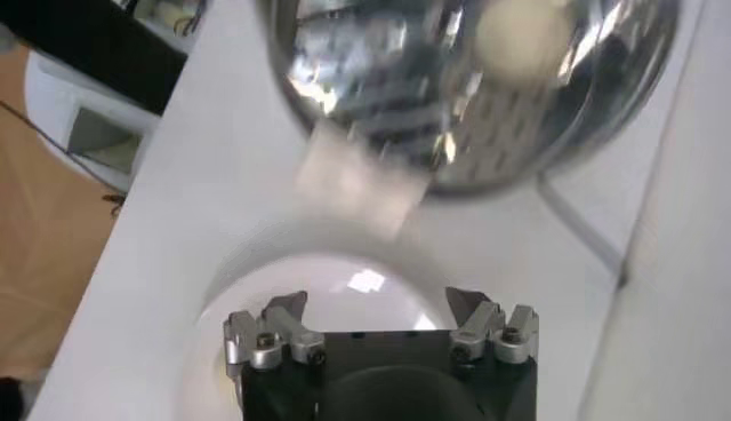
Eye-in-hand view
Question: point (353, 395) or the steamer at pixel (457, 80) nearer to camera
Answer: point (353, 395)

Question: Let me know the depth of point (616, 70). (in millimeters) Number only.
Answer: 266

